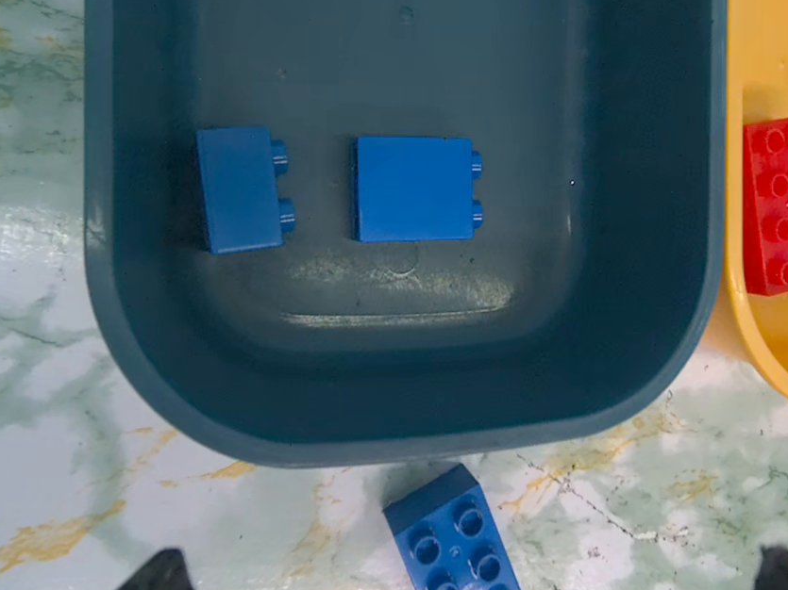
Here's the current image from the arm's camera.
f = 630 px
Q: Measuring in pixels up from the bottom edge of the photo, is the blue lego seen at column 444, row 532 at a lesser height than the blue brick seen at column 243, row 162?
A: yes
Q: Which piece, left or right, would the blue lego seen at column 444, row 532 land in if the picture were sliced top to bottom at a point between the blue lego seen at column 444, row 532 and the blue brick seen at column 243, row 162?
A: right
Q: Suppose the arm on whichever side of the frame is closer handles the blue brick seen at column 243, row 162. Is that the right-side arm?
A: no
